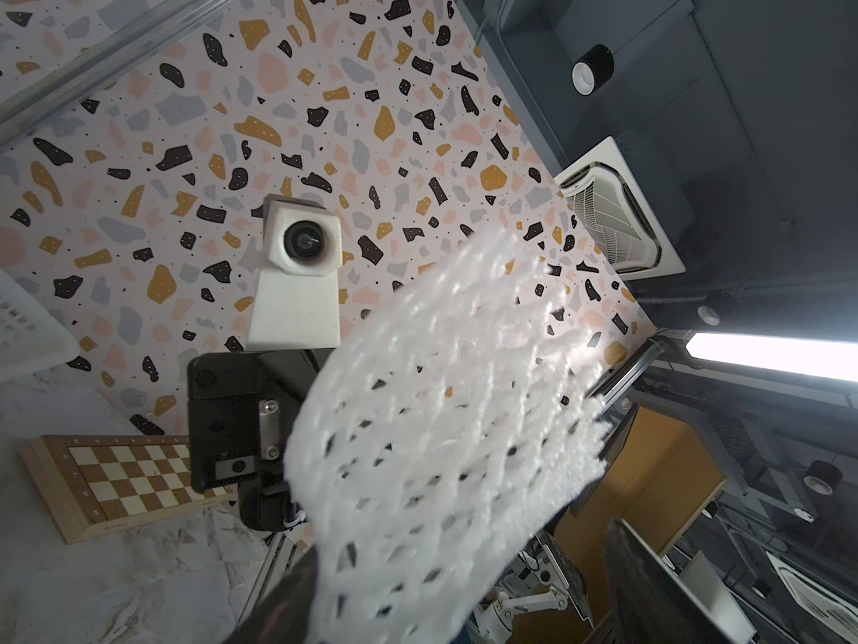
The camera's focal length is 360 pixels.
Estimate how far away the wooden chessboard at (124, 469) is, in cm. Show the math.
Physical size ≈ 12.2 cm
Opposite edges: (116, 436), (139, 525)
Apparent size = √((139 − 116)² + (525 − 436)²) = 92 px
Depth = focal length × physical size ÷ apparent size = 360 × 12.2 ÷ 92 = 47.7 cm
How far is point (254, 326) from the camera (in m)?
0.189
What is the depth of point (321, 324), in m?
0.209
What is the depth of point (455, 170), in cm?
79.0
